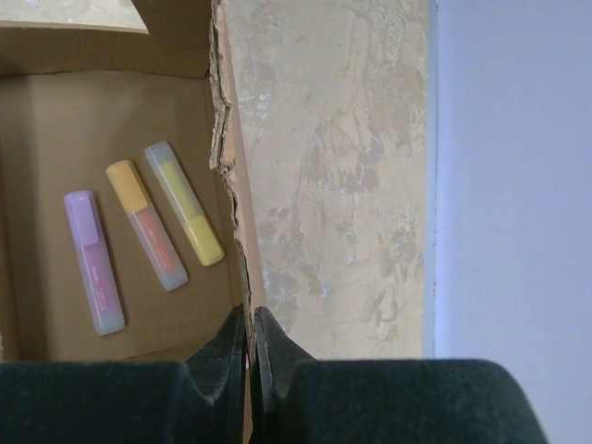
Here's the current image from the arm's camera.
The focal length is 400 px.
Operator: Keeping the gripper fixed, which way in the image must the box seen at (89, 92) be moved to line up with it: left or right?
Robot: right
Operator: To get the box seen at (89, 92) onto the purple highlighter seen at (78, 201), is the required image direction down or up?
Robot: down
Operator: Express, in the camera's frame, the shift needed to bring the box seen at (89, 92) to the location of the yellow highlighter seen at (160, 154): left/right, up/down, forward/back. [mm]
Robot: right 59, down 53, forward 13
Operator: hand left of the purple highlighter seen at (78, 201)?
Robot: nope
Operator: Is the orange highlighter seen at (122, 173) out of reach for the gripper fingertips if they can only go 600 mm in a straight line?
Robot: nope
